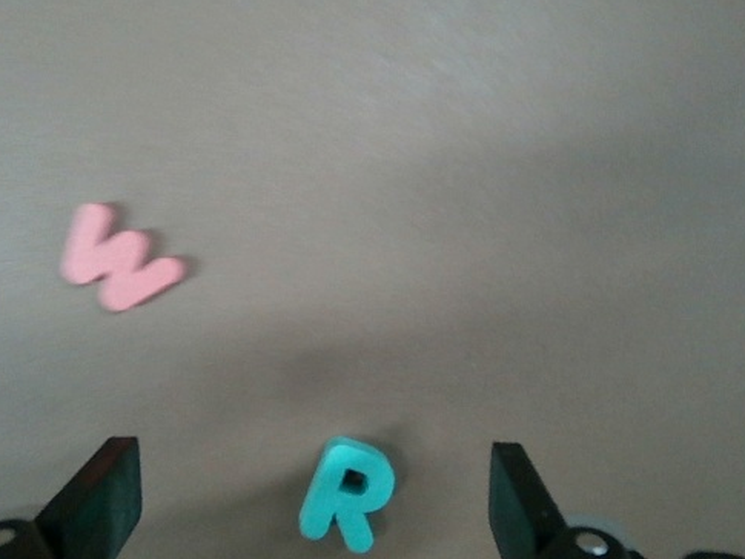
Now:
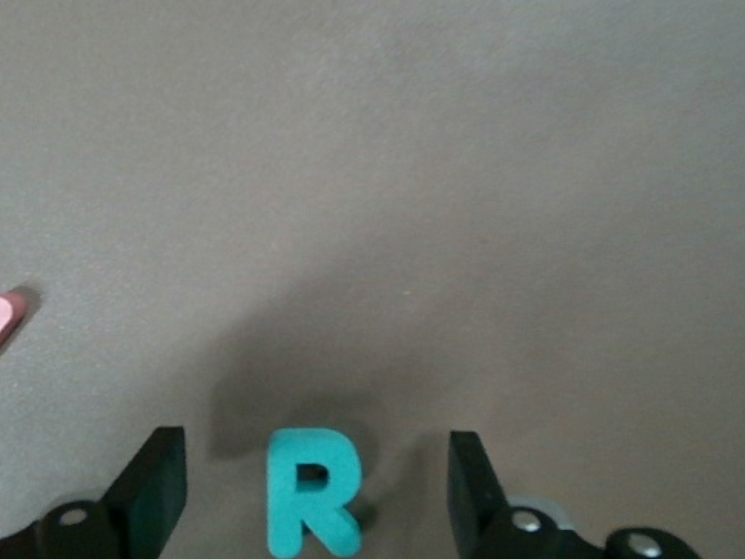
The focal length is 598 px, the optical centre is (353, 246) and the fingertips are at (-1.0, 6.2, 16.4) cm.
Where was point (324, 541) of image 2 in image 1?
[347, 537]
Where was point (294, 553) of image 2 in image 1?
[320, 537]
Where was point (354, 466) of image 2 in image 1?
[389, 481]
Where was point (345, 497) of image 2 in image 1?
[375, 505]
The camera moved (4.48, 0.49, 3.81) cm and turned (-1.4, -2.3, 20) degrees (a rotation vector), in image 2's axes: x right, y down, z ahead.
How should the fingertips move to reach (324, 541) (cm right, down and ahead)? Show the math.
Same point in image 1: (347, 537)
Lens distortion: small
Without the rotation = (347, 537) rotated by (1.4, 2.3, -20) degrees = (467, 501)
Shift in x = 467 - 324 = 143 px
Pixels from centre = 467 - 353 = 114 px
Depth = (focal length × move right - pixels from centre × move ahead) / shift = (598 × 4.48 - 114 × 3.81) / 143 = (2679.04 - 434.34) / 143 = 2244.7 / 143 = 15.7 cm
Right of the camera = (x - centre x) × depth / focal length = (324 - 353) × 15.7 / 598 = -0.8 cm
Down from the camera = (y - centre y) × depth / focal length = (541 - 246) × 15.7 / 598 = 7.7 cm
From the fingertips = (right, down, depth) - fingertips = (-0.8, 7.7, 15.7) - (-1.0, 6.2, 16.4) = (0.2, 1.5, -0.7) cm
Between the fingers? maybe
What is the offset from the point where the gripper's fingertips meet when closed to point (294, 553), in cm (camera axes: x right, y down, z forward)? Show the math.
Same point in image 1: (320, 537)
Lens distortion: small
Without the rotation = (320, 537) rotated by (1.4, 2.3, -20) degrees = (442, 510)
Shift in x = 442 - 294 = 148 px
Pixels from centre = 442 - 353 = 89 px
Depth = (focal length × move right - pixels from centre × move ahead) / shift = (598 × 4.48 - 89 × 3.81) / 148 = (2679.04 - 339.09) / 148 = 2339.95 / 148 = 15.8 cm
Right of the camera = (x - centre x) × depth / focal length = (294 - 353) × 15.8 / 598 = -1.6 cm
Down from the camera = (y - centre y) × depth / focal length = (553 - 246) × 15.8 / 598 = 8.1 cm
From the fingertips = (right, down, depth) - fingertips = (-1.6, 8.1, 15.8) - (-1.0, 6.2, 16.4) = (-0.6, 1.9, -0.6) cm
Between the fingers? no
